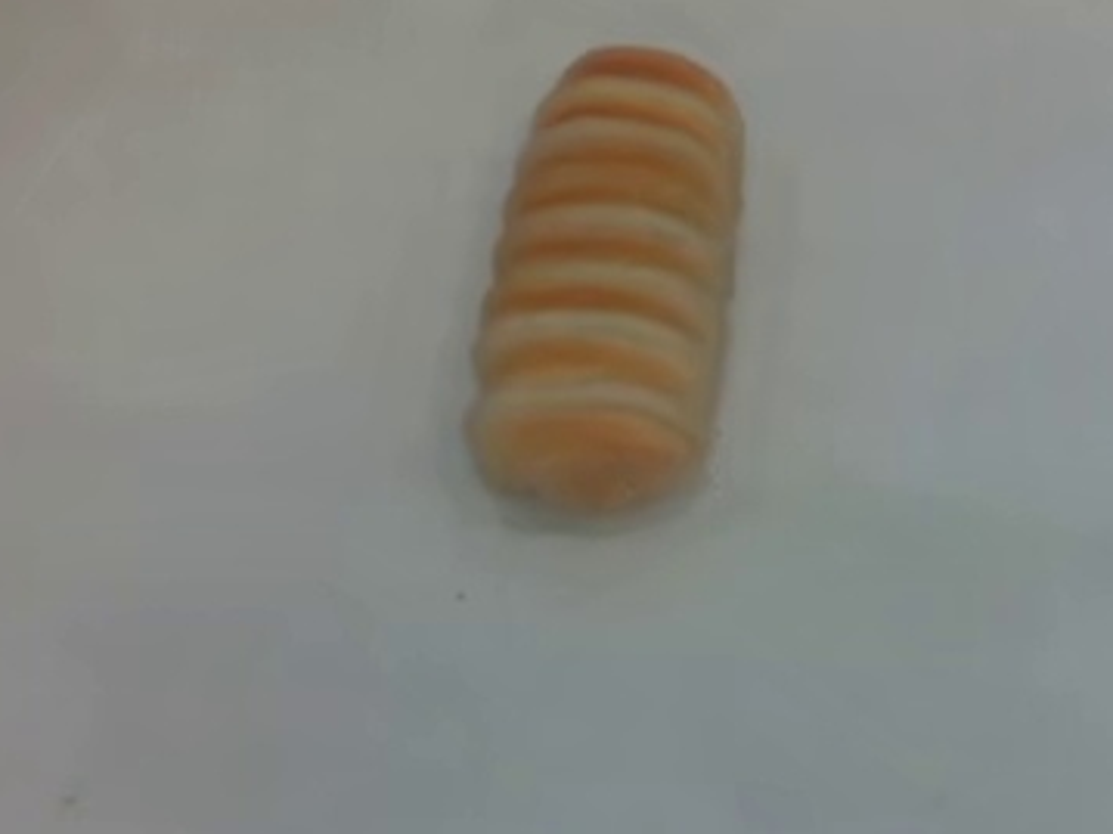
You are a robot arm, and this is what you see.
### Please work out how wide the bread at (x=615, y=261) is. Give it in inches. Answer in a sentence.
The bread at (x=615, y=261) is approximately 2.4 in in width.

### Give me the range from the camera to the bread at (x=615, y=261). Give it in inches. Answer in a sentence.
Seen from the camera, the bread at (x=615, y=261) lies at a depth of 19.0 in.

